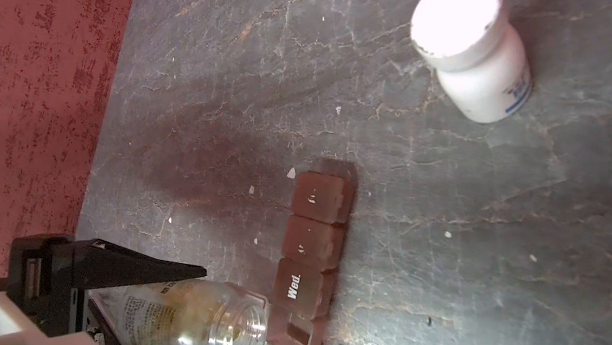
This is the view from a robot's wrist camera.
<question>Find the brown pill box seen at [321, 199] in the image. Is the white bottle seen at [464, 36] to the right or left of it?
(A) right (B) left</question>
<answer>A</answer>
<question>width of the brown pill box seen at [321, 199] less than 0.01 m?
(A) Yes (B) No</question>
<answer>B</answer>
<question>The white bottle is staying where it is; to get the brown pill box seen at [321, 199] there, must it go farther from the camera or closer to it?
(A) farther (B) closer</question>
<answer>B</answer>
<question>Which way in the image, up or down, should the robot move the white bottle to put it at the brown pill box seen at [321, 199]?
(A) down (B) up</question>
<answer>A</answer>
